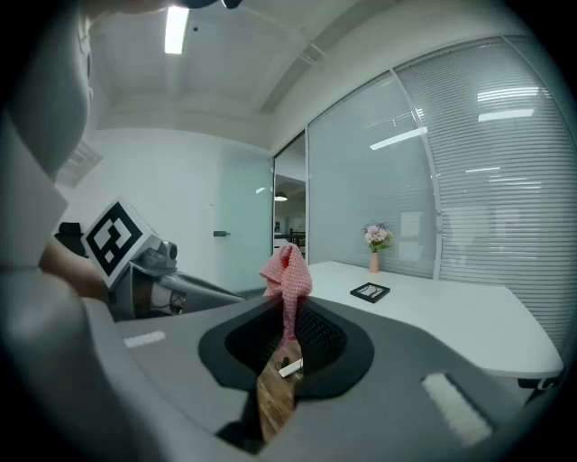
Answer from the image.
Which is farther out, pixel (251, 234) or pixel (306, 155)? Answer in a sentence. Pixel (251, 234) is farther.
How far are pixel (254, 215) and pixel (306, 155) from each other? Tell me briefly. Around 1.14 metres, point to point.
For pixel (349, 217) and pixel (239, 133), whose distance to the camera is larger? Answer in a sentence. Pixel (239, 133) lies farther out.
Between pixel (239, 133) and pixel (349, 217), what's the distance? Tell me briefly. Somewhere around 2.23 metres.
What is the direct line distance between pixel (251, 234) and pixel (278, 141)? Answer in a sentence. It comes to 1.61 metres.
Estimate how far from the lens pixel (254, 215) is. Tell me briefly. Somewhere near 2.07 metres.
